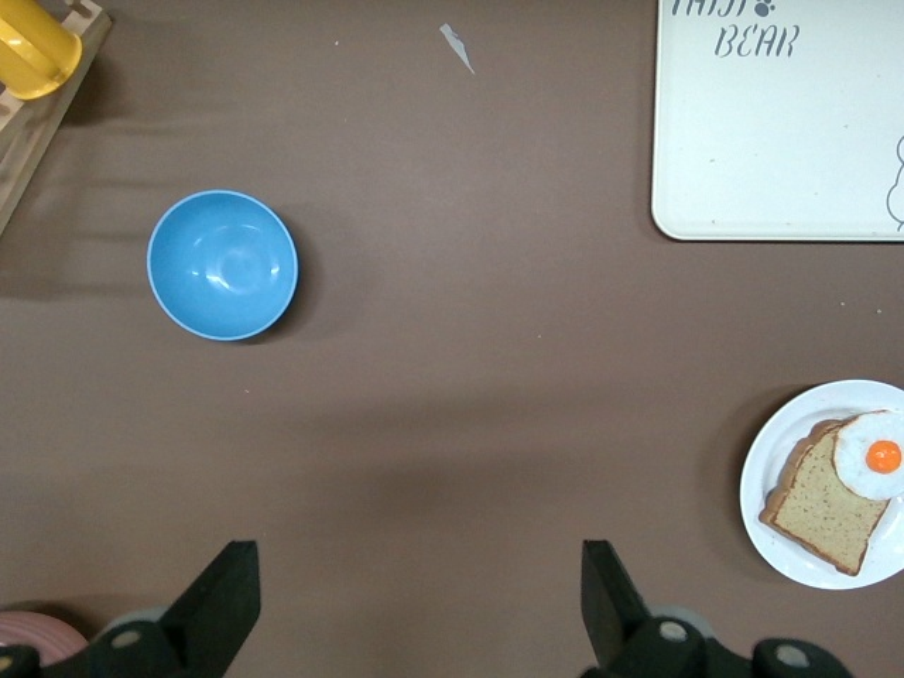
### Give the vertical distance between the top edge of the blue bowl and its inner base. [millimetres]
42

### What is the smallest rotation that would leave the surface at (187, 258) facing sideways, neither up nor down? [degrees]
46

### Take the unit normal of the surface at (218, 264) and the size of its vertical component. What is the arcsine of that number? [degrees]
75

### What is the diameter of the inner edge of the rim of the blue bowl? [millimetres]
117

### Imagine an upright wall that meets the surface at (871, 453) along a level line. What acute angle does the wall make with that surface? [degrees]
85

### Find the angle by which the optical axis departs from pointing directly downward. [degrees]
5

